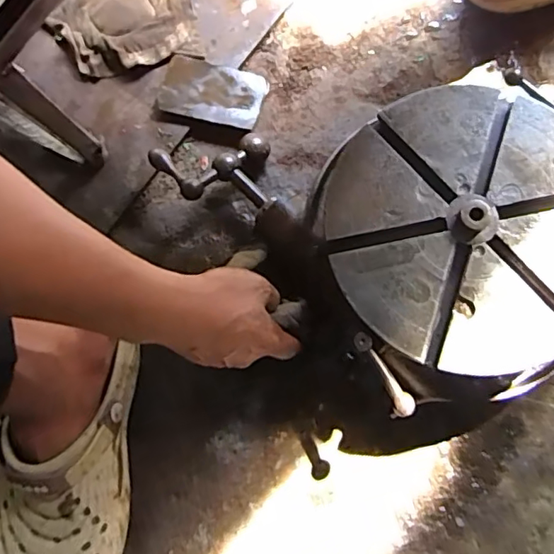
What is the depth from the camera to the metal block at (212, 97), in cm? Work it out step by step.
Opposite edges: (161, 81), (261, 107)
Physical size parallel to the image plane: about 11.4 cm
Size in the image = sqrt((261 - 161)^2 + (107 - 81)^2) = 103 px
Focal length: about 540 px
Distance from the camera = focal length * physical size / size in the image = 540 * 11.4 / 103 = 59.8 cm
